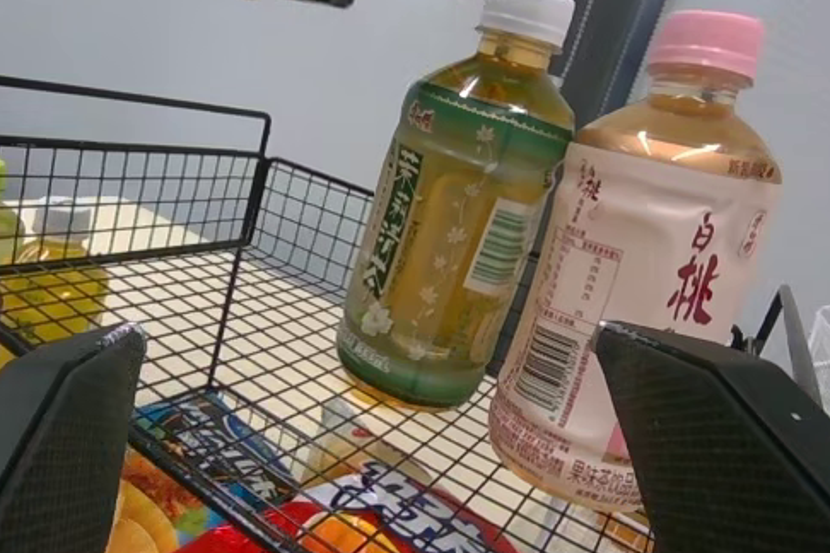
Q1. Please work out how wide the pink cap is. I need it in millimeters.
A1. 14mm.

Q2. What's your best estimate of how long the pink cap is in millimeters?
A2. 28mm.

